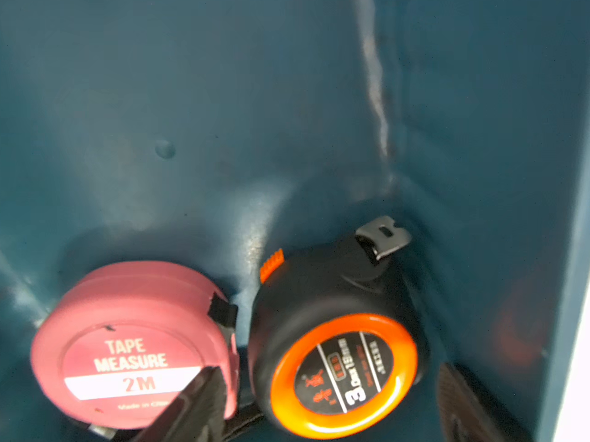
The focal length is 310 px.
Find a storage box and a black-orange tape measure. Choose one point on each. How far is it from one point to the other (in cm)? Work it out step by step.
Storage box: pixel (154, 70), depth ≈ 8.2 cm
Black-orange tape measure: pixel (340, 307), depth ≈ 8.4 cm
Gap across the image ≈ 7.8 cm
Depth gap = 8.4 - 8.2 = 0.2 cm
Distance = √(gap across the image² + depth gap²) = √(7.8² + 0.2²) = 7.8 cm
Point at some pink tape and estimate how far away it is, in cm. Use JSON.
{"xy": [126, 307], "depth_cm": 9.0}
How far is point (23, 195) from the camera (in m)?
0.09
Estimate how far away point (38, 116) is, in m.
0.08
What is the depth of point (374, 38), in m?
0.09
